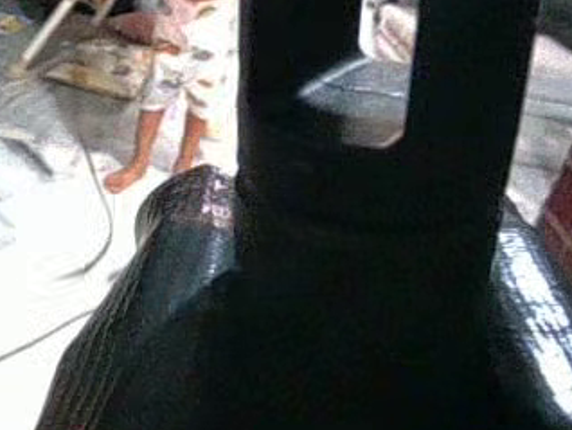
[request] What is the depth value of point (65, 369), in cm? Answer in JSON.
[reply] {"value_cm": 6.5}
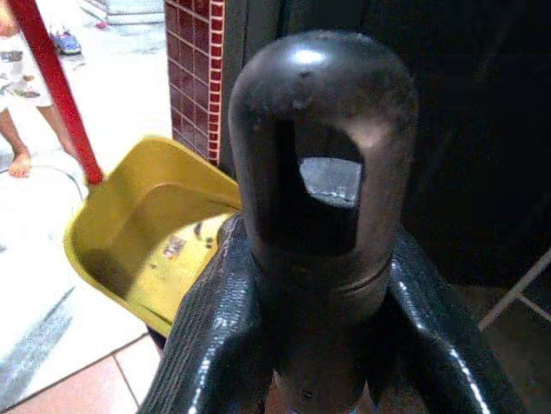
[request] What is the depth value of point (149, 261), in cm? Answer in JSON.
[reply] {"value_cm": 53.9}
